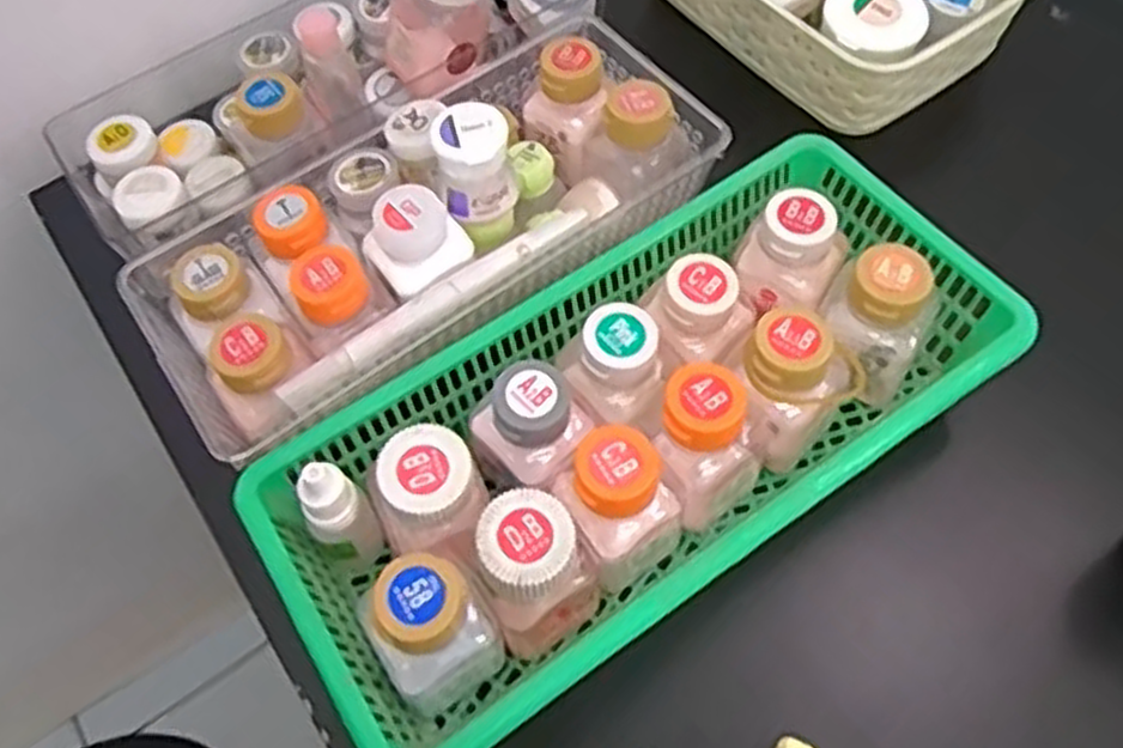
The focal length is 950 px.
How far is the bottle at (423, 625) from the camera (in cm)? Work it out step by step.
Endpoints: (388, 563), (468, 693)
Physical size: about 5.4 cm
Apparent size = sqrt((468 - 388)^2 + (693 - 563)^2) = 153 px
Distance = focal length * physical size / apparent size = 950 * 5.4 / 153 = 33.5 cm
